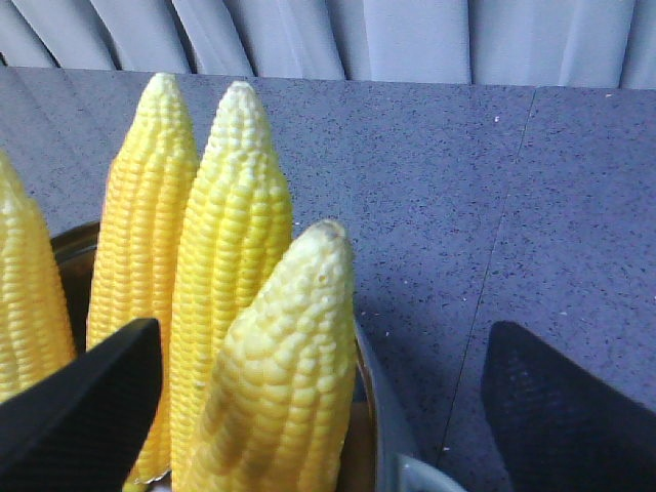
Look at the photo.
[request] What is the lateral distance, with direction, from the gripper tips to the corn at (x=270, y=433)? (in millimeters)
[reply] left 15 mm
